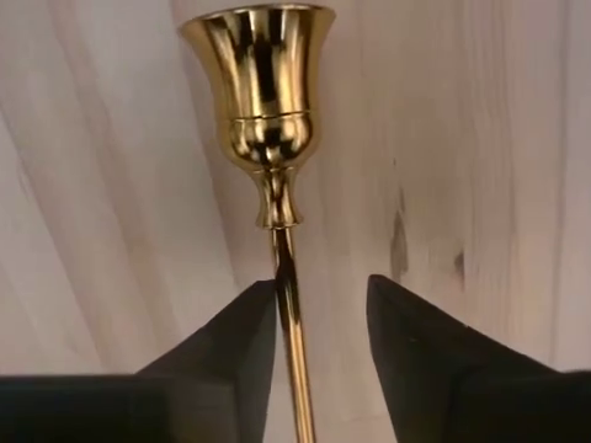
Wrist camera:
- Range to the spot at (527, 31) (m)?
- ~0.10 m.
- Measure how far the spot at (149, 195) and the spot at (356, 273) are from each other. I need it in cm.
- ~7 cm.
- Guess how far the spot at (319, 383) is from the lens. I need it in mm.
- ~140 mm.
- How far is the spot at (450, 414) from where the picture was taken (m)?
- ~0.07 m.
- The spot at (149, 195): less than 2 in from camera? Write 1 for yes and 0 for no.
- 0
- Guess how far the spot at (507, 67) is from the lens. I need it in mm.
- ~107 mm.
